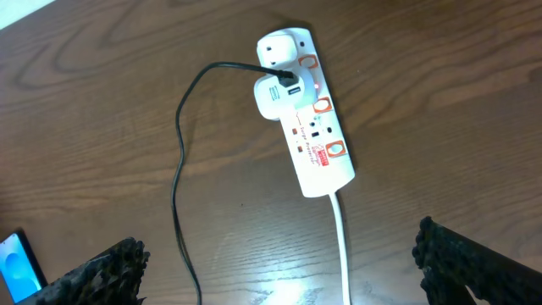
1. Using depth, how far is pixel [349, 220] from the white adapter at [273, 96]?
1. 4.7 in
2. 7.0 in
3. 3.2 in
2. 7.0 in
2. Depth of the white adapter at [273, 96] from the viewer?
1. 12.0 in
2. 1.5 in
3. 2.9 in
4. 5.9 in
1. 12.0 in
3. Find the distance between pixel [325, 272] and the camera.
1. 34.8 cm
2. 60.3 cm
1. 34.8 cm
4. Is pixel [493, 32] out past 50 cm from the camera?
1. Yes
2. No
2. No
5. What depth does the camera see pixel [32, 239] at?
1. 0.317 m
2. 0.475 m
2. 0.475 m
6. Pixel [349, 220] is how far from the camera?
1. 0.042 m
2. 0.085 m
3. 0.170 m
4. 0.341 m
4. 0.341 m
